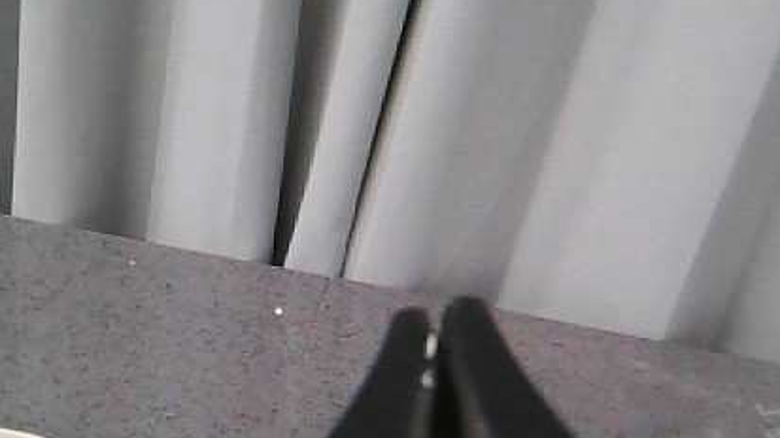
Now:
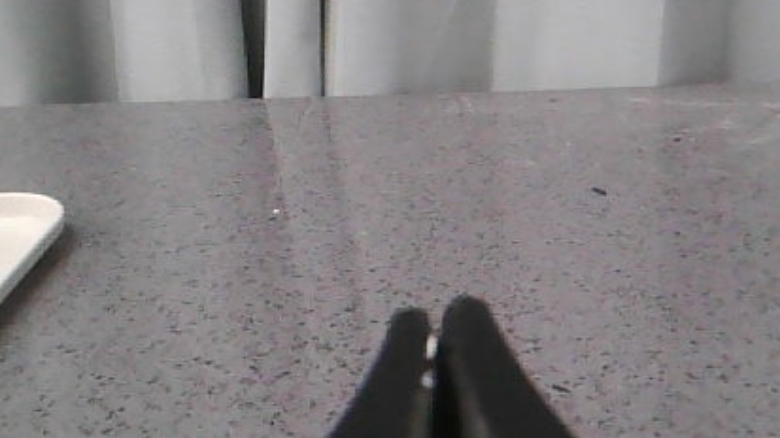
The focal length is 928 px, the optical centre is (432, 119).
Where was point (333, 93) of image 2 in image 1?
[351, 278]
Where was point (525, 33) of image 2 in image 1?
[549, 252]
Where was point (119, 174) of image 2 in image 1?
[132, 386]
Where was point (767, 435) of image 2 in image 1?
out of view
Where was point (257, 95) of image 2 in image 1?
[279, 265]
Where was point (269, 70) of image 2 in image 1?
[294, 247]
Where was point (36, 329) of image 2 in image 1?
out of view
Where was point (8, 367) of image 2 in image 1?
out of view
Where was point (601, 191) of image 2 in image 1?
out of view
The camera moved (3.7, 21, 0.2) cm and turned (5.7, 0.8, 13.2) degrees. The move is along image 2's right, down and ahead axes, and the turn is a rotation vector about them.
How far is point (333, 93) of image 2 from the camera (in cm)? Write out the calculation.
In image 1: (351, 278)
Lens distortion: small
Without the rotation = (351, 278) rotated by (-5.7, -0.8, -13.2) degrees = (386, 391)
Disparity in y = 391 − 93 = 298 px
Pixels from centre = 391 − 119 = 272 px
Depth = (focal length × move down − pixels from centre × move ahead) / disparity = (928 × 21 − 272 × 0.2) / 298 = (19488 − 54.4) / 298 = 19433.6 / 298 = 65.2 cm
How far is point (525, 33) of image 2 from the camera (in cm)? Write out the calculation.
In image 1: (549, 252)
Lens distortion: small
Without the rotation = (549, 252) rotated by (-5.7, -0.8, -13.2) degrees = (576, 317)
Disparity in y = 317 − 33 = 284 px
Pixels from centre = 317 − 119 = 198 px
Depth = (focal length × move down − pixels from centre × move ahead) / disparity = (928 × 21 − 198 × 0.2) / 284 = (19488 − 39.6) / 284 = 19448.4 / 284 = 68.5 cm
